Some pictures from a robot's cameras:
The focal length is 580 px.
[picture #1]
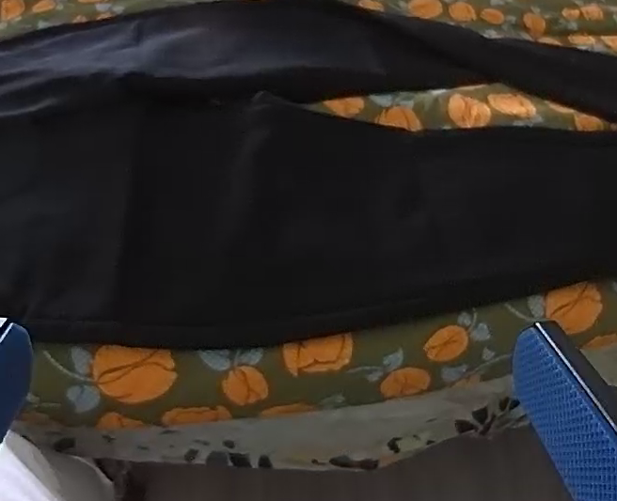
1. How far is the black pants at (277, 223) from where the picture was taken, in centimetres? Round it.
41
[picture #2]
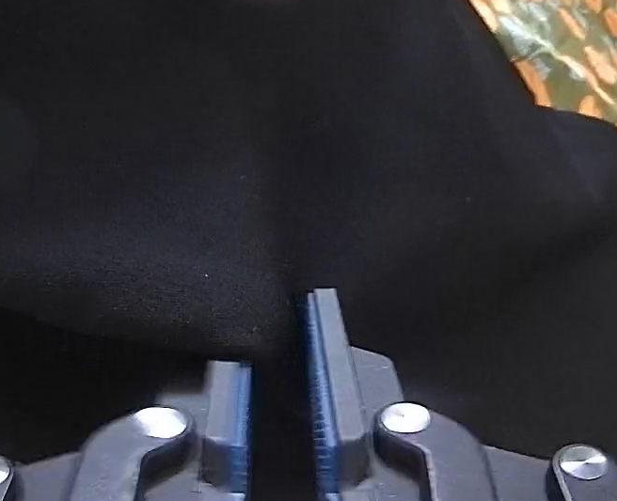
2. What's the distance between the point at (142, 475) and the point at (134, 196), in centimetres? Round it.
7
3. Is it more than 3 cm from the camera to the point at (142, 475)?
Yes.
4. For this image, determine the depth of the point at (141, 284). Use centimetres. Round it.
11
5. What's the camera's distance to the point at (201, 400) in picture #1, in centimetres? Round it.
37
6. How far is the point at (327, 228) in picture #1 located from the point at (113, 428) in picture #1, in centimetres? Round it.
21
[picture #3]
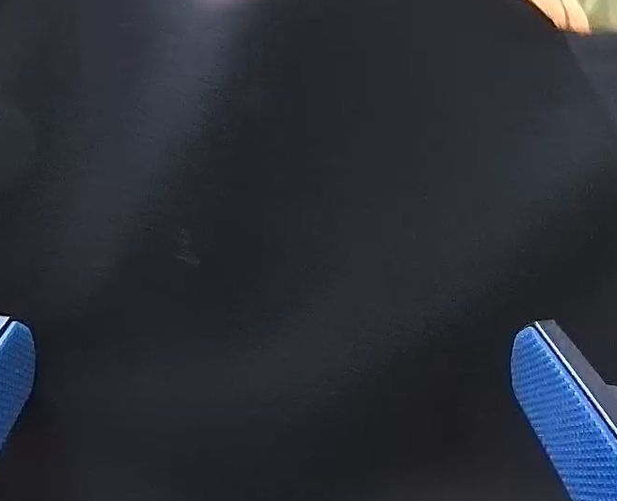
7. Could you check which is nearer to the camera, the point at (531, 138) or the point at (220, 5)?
point at (220, 5)
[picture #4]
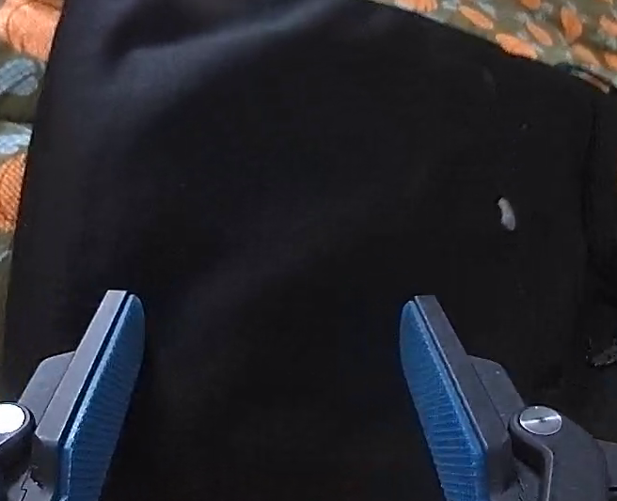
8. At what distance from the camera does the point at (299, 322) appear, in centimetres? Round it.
16
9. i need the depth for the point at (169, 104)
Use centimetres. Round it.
16
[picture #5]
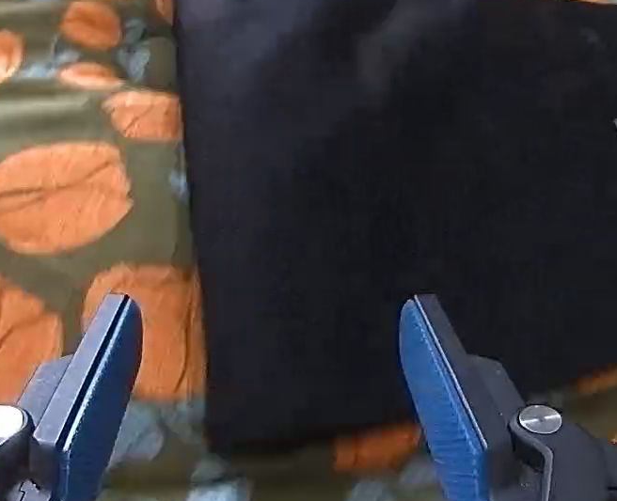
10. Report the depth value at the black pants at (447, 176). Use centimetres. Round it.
20
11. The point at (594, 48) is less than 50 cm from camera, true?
Yes.
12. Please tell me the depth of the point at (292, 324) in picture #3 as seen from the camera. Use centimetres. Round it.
12
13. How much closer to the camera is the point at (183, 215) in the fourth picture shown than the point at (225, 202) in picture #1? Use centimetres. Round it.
26
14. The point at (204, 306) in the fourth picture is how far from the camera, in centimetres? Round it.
15
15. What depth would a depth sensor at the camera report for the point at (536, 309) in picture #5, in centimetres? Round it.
19
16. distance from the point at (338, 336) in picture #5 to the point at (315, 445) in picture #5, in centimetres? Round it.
4
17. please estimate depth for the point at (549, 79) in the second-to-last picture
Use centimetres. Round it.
23
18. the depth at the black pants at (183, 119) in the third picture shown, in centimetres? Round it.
13
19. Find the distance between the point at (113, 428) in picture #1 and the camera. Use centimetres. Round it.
37
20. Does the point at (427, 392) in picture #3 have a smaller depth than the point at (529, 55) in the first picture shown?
Yes.
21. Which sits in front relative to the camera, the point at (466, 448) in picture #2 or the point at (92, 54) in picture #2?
point at (466, 448) in picture #2
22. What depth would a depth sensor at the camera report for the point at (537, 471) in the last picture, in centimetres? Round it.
7
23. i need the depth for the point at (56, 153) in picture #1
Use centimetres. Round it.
43
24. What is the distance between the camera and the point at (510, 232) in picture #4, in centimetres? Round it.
20
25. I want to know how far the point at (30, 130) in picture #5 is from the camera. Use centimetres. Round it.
21
